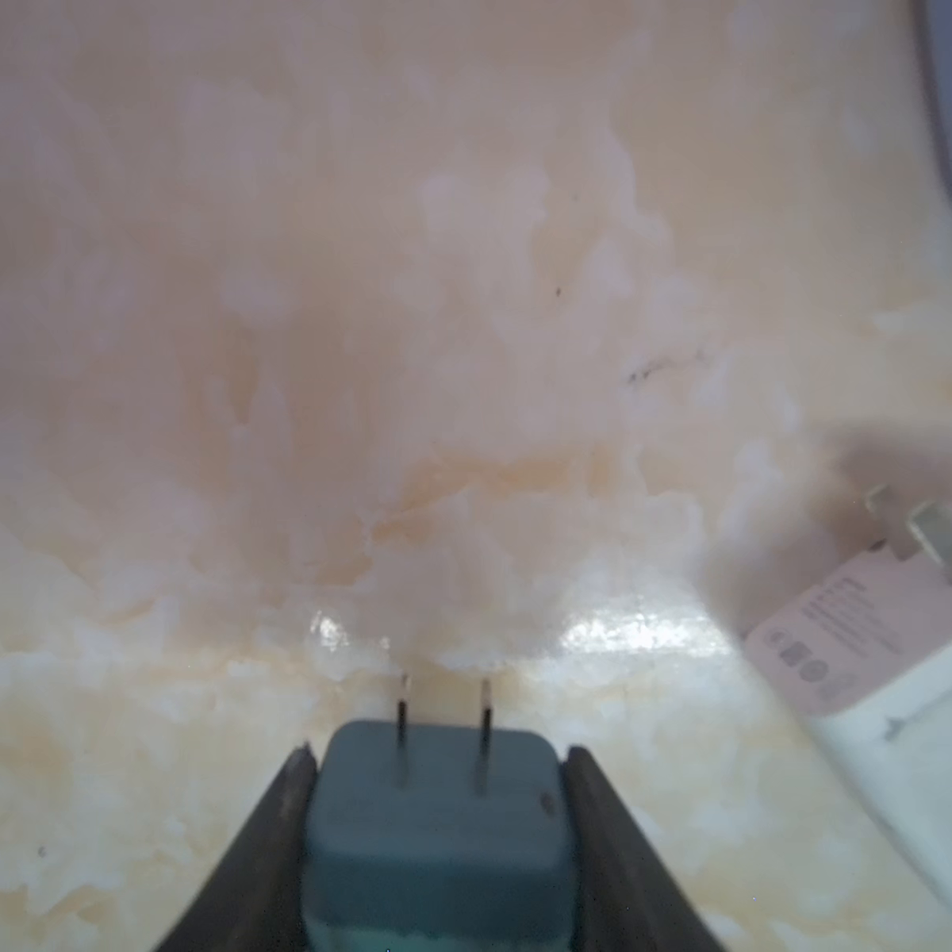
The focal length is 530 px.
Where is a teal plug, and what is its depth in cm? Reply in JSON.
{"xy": [441, 838], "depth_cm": 7.4}
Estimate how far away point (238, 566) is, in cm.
13.1
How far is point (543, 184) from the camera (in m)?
0.110
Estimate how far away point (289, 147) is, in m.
0.112
